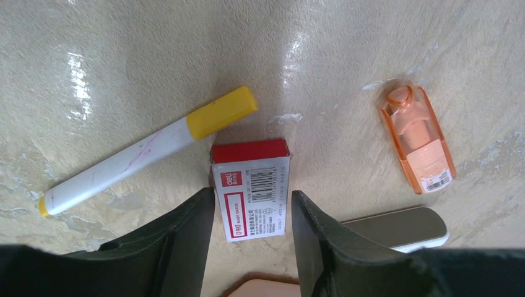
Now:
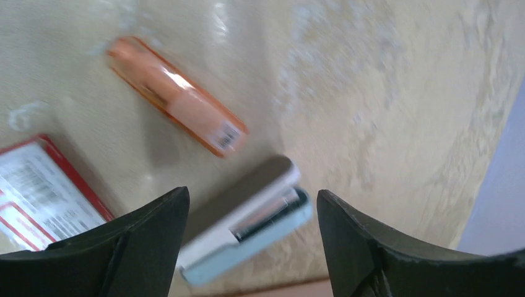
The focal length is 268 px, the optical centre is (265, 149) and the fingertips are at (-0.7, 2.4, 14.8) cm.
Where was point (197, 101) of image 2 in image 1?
[438, 151]
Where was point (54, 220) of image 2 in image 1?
[256, 211]
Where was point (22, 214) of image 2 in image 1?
[241, 201]
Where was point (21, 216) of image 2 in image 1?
[239, 202]
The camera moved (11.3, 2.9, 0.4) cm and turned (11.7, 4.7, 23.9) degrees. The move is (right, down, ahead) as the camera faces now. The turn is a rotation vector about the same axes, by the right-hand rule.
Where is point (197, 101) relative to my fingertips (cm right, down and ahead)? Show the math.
In image 1: (438, 151)
Lens distortion: small
Without the rotation = (438, 151) rotated by (-11.7, -4.7, -23.9) degrees = (406, 140)
Disparity in x = 406 − 197 = 209 px
Pixels from centre = 406 − 265 = 141 px
Depth = (focal length × move right − pixels from centre × move ahead) / disparity = (268 × 11.3 − 141 × 0.4) / 209 = (3028.4 − 56.4) / 209 = 2972 / 209 = 14.2 cm
Right of the camera = (x − centre x) × depth / focal length = (197 − 265) × 14.2 / 268 = -3.6 cm
Down from the camera = (y − centre y) × depth / focal length = (101 − 149) × 14.2 / 268 = -2.5 cm
Offset = (right, down, depth) − fingertips = (-3.6, -2.5, 14.2) − (-0.7, 2.4, 14.8) = (-2.9, -4.9, -0.6) cm
Between the fingers? no
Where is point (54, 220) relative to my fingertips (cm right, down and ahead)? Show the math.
In image 1: (256, 211)
Lens distortion: small
Without the rotation = (256, 211) rotated by (-11.7, -4.7, -23.9) degrees = (273, 274)
Disparity in x = 273 − 54 = 219 px
Pixels from centre = 273 − 265 = 8 px
Depth = (focal length × move right − pixels from centre × move ahead) / disparity = (268 × 11.3 − 8 × 0.4) / 219 = (3028.4 − 3.2) / 219 = 3025.2 / 219 = 13.8 cm
Right of the camera = (x − centre x) × depth / focal length = (54 − 265) × 13.8 / 268 = -10.9 cm
Down from the camera = (y − centre y) × depth / focal length = (220 − 149) × 13.8 / 268 = 3.7 cm
Offset = (right, down, depth) − fingertips = (-10.9, 3.7, 13.8) − (-0.7, 2.4, 14.8) = (-10.2, 1.3, -1.0) cm
Between the fingers? no
